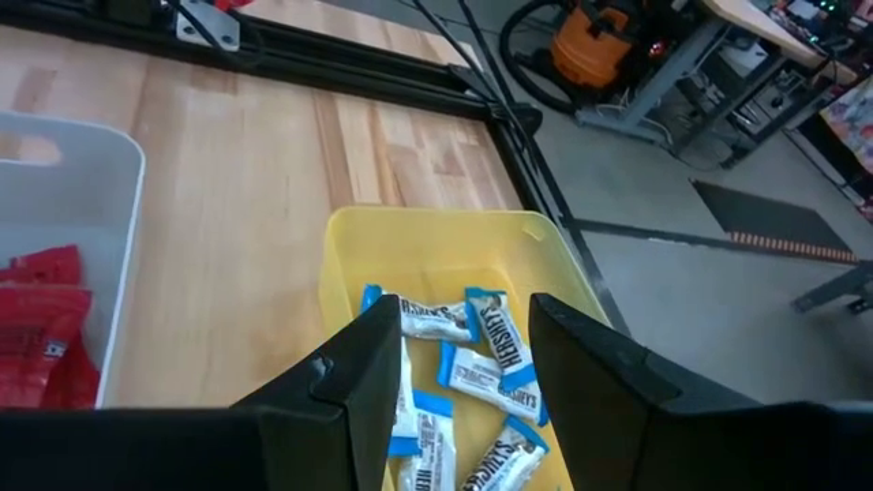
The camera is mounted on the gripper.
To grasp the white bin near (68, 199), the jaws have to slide left.
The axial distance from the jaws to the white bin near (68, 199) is 14.7 centimetres.
